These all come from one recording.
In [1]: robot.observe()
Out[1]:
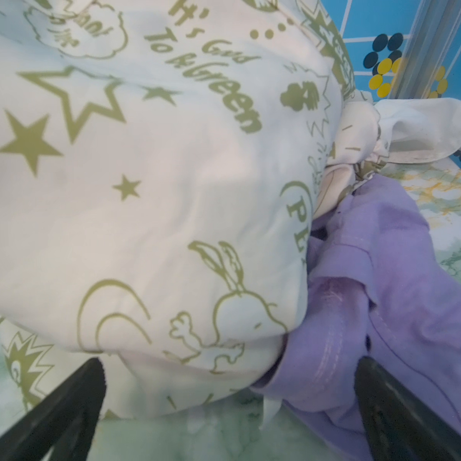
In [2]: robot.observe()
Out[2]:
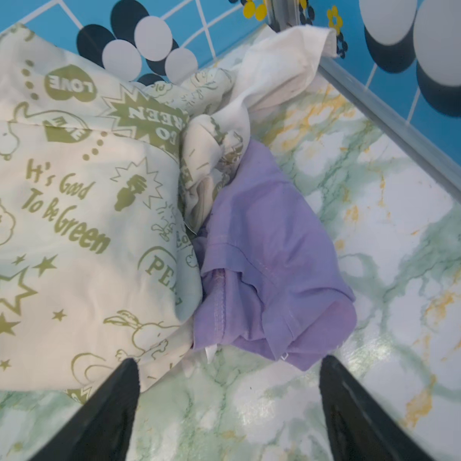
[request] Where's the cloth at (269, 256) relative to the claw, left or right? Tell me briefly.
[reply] Pretty sure it's right.
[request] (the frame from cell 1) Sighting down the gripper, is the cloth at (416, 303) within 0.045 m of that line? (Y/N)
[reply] N
